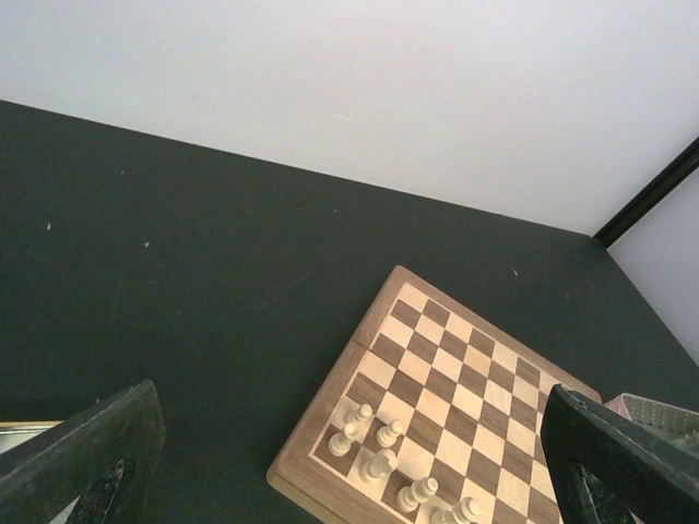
How far must the jaws travel forward to reach the level of the board @ (433, 368)?
=> 0.266 meters
From the wrist cam's point of view, where is the pale pawn @ (413, 496) relative to the gripper's aim, horizontally and vertically?
=> Right: 0.042 meters; down: 0.207 meters
The pale pawn @ (413, 496) is how far from the camera?
=> 0.303 meters
How far left or right should I steer the arm to line up with the board @ (433, 368)?
=> Right: 0.076 meters
